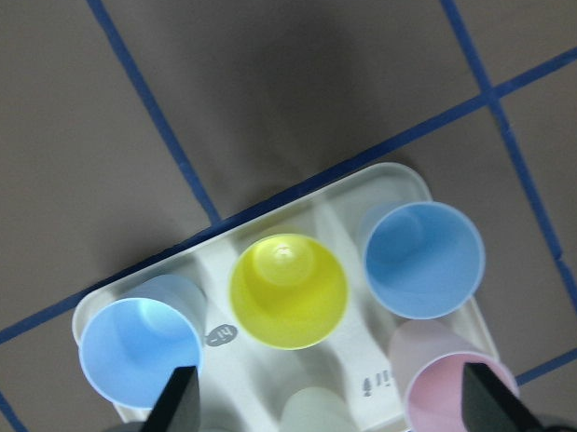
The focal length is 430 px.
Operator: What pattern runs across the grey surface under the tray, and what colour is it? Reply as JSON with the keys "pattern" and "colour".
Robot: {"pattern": "crossing lines forming a grid", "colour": "blue"}
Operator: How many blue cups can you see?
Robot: Two blue cups
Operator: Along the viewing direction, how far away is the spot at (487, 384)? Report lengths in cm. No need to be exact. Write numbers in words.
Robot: thirteen centimetres
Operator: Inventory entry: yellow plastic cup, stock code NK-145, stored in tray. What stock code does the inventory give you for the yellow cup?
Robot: NK-145
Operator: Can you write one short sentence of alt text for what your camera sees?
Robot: Pastel-coloured cups stand in a pale tray on a grey surface, seen from above.
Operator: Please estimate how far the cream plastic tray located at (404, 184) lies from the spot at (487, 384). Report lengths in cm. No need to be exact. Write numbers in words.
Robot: twenty-three centimetres
